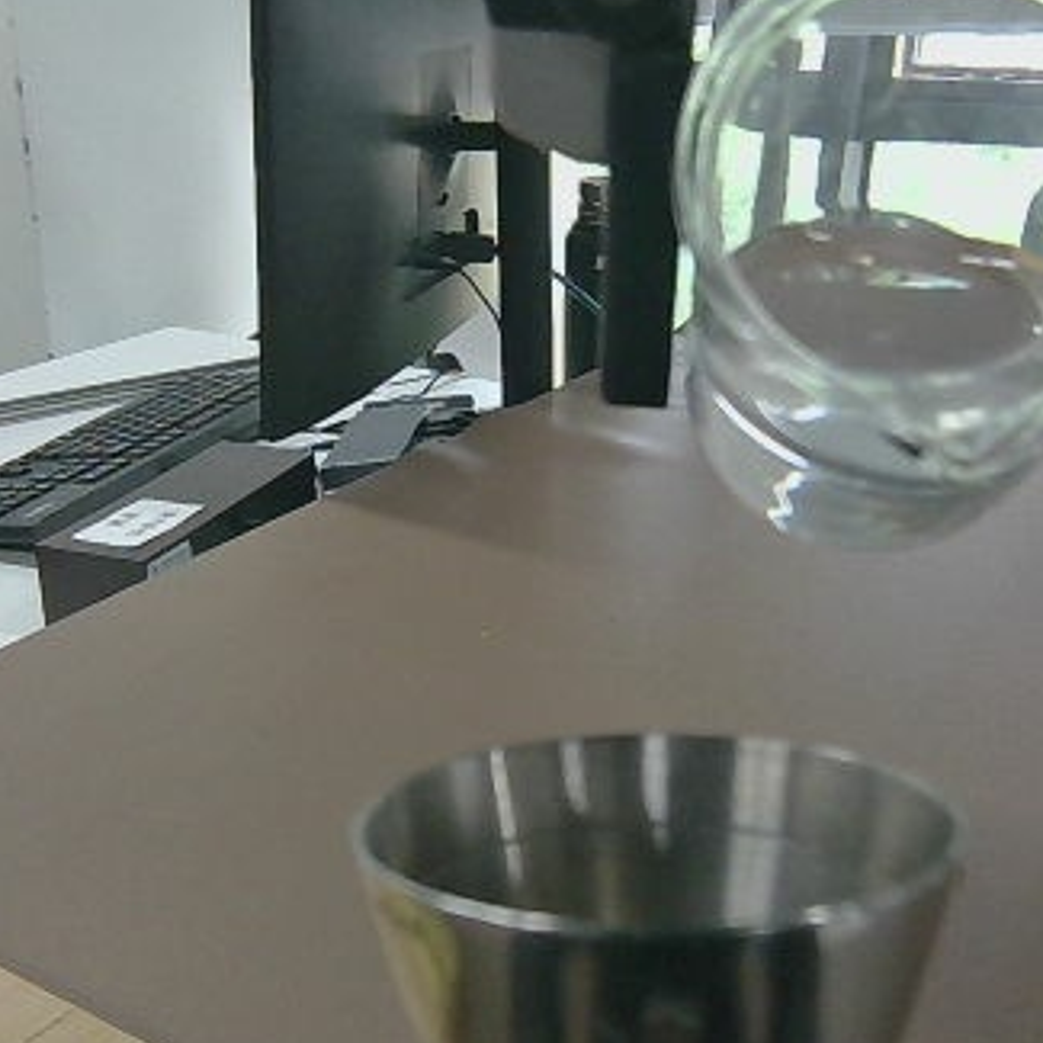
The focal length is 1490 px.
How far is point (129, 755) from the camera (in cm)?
62.6
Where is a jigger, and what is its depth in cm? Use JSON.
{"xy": [656, 938], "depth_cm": 13.7}
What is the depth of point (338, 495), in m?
0.916
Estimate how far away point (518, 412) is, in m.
1.085
